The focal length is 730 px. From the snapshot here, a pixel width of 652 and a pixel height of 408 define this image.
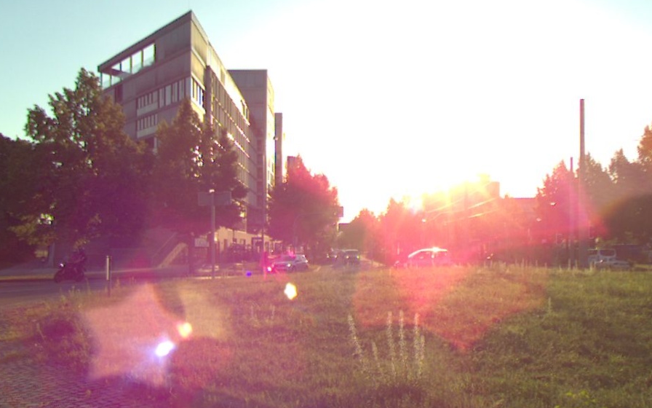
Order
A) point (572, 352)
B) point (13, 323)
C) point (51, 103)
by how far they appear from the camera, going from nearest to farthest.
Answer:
point (572, 352) → point (13, 323) → point (51, 103)

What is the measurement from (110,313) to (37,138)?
1490 inches

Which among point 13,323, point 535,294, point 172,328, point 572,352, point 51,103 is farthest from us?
point 51,103

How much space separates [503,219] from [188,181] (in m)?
39.4

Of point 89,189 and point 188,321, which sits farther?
point 89,189

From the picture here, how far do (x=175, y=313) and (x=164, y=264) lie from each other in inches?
2500

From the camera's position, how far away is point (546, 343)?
27.6ft

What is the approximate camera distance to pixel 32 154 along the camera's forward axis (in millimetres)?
47148

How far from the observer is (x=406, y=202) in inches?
3158

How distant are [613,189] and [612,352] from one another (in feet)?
253

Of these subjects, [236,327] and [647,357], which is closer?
[647,357]

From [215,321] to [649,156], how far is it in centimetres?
6831

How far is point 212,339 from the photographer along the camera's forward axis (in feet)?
30.0

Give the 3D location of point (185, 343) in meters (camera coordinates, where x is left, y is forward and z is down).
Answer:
(1.75, 8.93, 1.68)

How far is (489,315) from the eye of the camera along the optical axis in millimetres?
11558

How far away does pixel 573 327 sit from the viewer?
9825mm

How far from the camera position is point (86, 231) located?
47840 millimetres

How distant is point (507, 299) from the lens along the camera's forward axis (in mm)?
13659

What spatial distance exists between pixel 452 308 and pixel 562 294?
375 cm

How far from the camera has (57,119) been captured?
4987 cm

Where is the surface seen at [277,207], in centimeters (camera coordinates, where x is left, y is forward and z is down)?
(530, 7904, 37)

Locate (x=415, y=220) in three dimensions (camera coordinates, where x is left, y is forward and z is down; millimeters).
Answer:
(-9718, 79596, 1759)

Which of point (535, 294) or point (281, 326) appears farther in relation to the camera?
point (535, 294)
